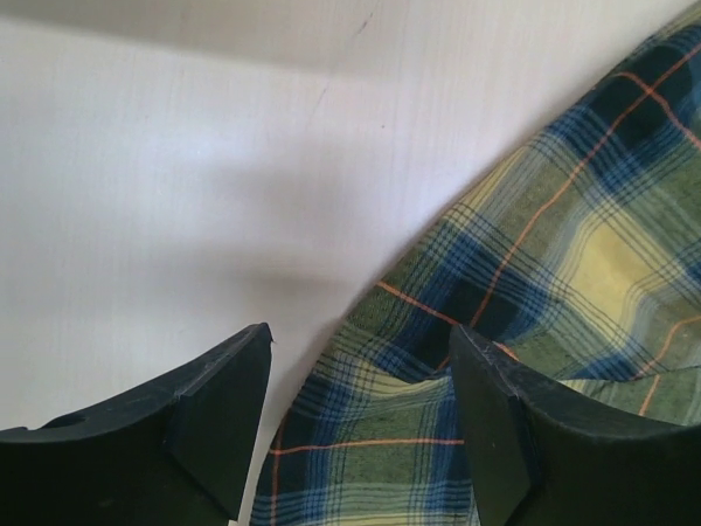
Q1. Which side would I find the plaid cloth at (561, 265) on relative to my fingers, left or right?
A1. right

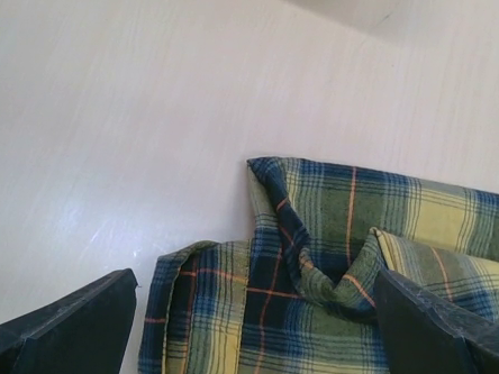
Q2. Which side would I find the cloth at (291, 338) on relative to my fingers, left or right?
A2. right

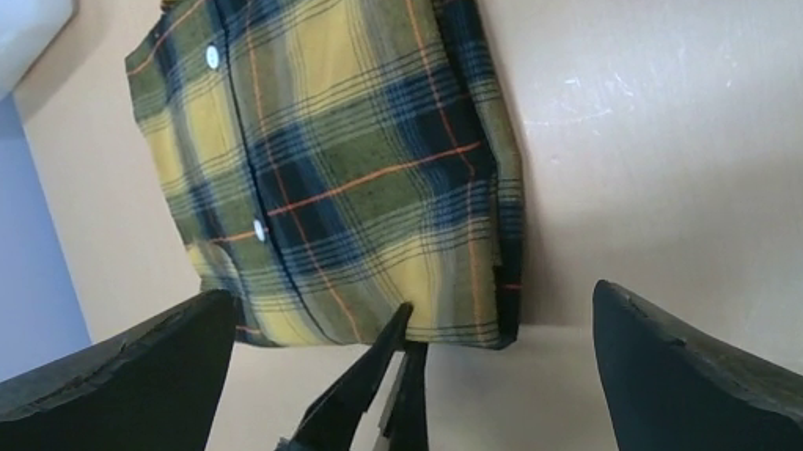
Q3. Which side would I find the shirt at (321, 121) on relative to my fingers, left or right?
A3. left

